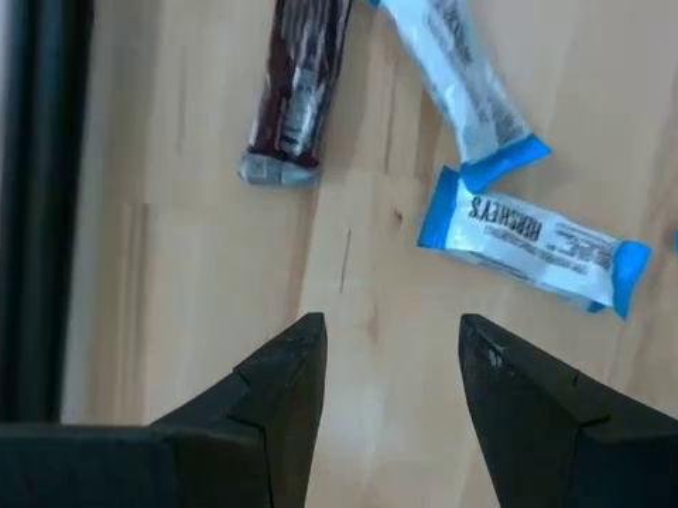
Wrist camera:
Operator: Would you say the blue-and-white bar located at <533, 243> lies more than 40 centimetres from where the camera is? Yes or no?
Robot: no
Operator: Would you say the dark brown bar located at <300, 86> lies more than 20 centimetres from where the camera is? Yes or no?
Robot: no
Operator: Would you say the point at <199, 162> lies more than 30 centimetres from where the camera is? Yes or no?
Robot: no
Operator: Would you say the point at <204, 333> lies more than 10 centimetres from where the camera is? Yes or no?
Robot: yes
